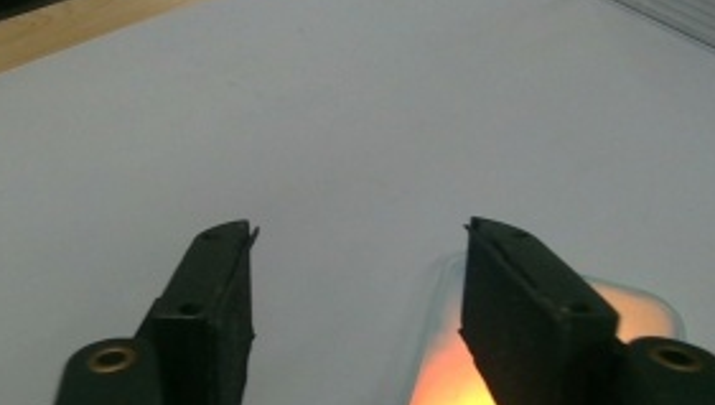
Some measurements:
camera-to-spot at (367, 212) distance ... 216mm
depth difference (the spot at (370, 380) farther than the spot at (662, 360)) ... 99mm
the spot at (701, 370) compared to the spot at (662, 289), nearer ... The spot at (701, 370)
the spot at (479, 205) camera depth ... 221mm
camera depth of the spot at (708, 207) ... 223mm
